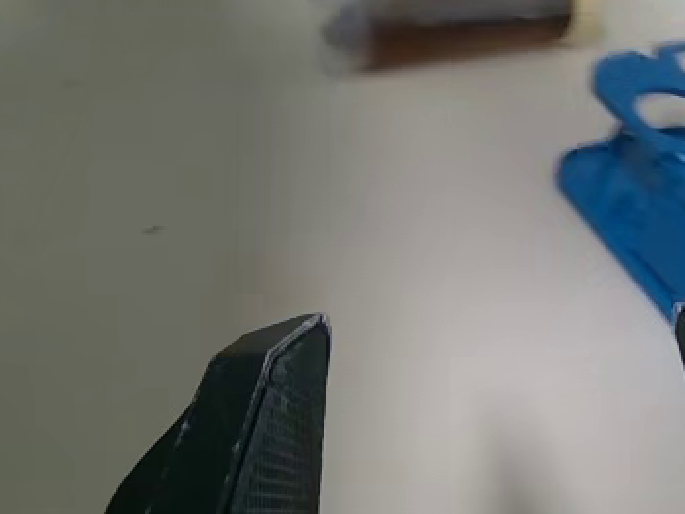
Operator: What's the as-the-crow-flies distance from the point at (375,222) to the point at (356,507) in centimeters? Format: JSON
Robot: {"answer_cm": 10}
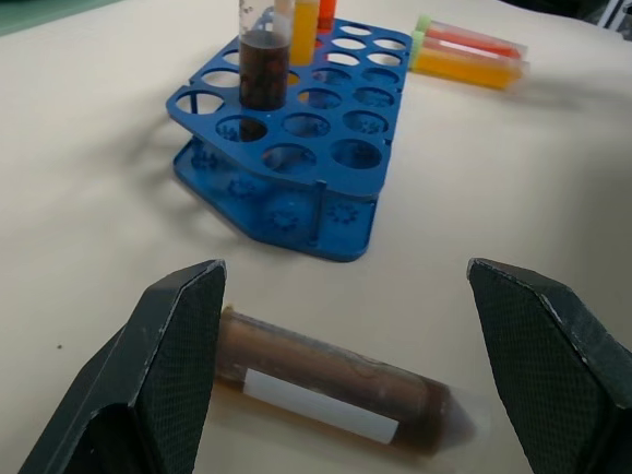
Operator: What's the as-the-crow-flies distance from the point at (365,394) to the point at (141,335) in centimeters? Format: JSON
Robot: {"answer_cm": 11}
